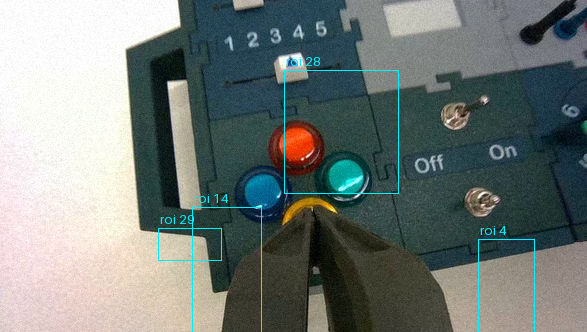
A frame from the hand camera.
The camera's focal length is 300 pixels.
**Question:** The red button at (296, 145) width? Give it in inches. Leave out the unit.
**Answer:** 1.3

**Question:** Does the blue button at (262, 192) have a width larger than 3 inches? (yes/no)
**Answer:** No

